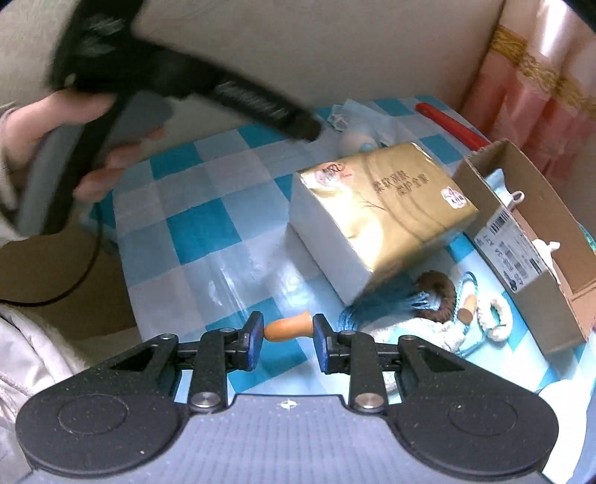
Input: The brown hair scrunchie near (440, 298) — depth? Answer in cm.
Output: 20.6 cm
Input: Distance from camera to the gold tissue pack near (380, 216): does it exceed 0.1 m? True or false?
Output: True
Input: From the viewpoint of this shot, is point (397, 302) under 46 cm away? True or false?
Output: True
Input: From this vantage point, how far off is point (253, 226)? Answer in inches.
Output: 9.6 in
